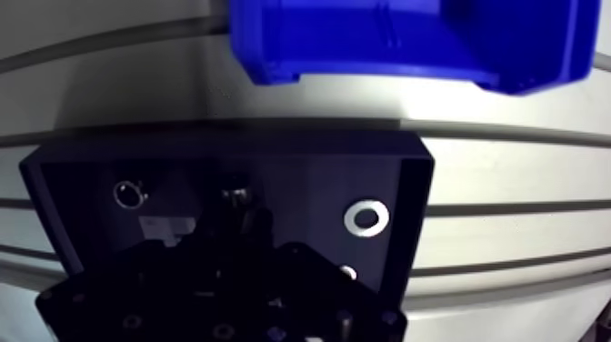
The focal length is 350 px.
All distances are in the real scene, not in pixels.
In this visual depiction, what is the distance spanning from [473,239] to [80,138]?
9.66 inches

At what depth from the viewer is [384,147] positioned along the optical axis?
14.3 centimetres

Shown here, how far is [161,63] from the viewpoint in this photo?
15.0cm

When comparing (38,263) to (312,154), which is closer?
(312,154)

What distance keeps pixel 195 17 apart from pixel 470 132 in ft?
0.490

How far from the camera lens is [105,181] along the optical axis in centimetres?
17.6

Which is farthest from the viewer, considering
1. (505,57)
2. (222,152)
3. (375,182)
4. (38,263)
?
(38,263)

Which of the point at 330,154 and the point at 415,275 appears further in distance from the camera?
the point at 415,275

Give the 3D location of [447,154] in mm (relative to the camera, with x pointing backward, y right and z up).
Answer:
(-172, 77, 14)

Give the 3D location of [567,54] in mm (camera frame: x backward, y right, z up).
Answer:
(-77, 80, 38)

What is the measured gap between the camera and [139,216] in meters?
0.187

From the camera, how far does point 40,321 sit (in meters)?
0.251

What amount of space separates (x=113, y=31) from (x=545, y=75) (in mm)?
187

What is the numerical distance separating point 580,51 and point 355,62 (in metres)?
0.076

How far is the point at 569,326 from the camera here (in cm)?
24.1

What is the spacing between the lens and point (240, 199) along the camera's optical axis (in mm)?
166

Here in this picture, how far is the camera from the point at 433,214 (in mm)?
194

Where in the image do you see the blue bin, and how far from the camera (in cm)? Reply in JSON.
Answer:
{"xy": [401, 37], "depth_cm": 12.3}
